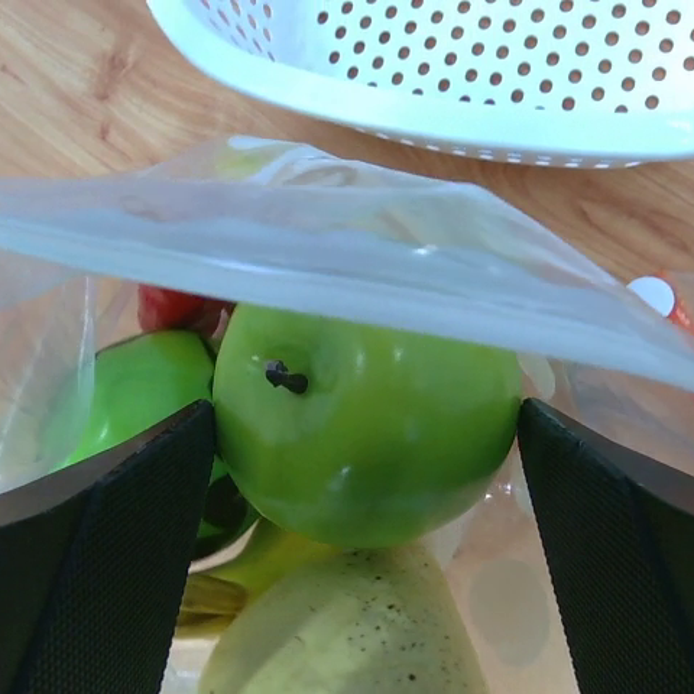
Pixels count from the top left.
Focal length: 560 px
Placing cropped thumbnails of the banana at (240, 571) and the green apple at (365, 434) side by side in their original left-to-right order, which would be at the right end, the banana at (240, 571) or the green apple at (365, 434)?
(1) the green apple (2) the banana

(1) the green apple

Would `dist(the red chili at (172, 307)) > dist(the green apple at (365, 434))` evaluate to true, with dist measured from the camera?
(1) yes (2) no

(1) yes

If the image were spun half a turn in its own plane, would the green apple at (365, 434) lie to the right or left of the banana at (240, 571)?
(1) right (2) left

(2) left

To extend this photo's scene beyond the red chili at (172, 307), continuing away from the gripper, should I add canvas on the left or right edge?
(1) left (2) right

(1) left

